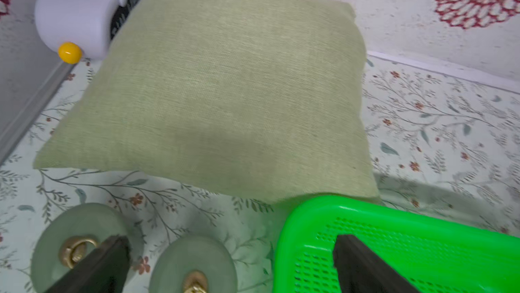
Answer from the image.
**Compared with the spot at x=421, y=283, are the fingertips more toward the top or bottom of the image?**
Top.

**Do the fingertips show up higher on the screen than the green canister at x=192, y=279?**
Yes.

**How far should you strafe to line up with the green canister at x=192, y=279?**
Left by 4.1 centimeters.

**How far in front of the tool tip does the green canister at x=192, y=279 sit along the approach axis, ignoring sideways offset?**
5.6 centimeters.

